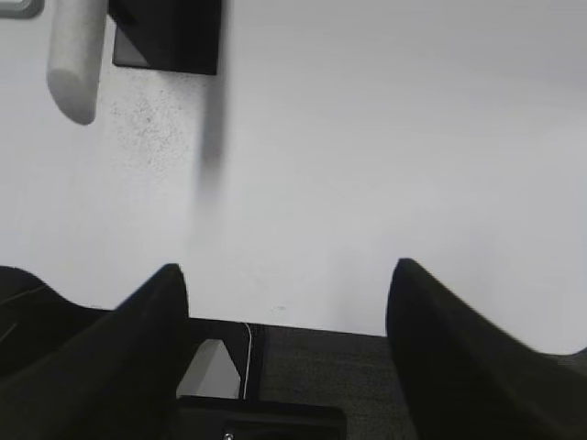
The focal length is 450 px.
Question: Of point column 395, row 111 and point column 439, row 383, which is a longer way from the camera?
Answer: point column 395, row 111

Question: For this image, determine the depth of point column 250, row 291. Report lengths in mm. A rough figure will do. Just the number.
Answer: 337

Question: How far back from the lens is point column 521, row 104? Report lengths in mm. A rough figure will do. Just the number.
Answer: 351

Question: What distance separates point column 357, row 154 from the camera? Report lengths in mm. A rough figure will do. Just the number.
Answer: 345

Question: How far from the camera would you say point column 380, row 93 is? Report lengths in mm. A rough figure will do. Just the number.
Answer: 348

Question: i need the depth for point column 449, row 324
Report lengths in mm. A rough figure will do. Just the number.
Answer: 86

